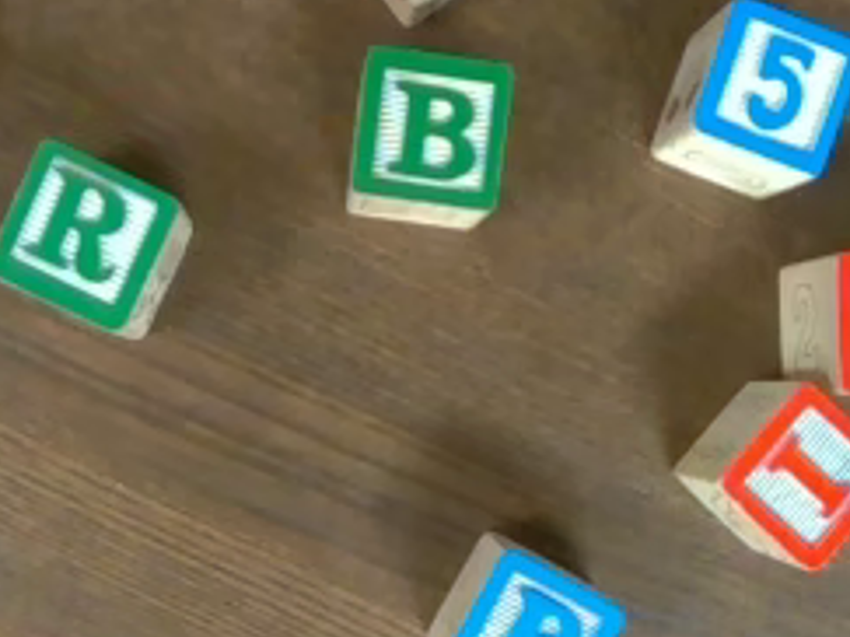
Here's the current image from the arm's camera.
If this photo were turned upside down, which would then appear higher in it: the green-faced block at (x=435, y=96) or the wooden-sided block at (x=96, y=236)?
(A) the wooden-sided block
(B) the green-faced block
A
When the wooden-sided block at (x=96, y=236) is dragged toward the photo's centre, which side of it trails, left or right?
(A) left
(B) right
A
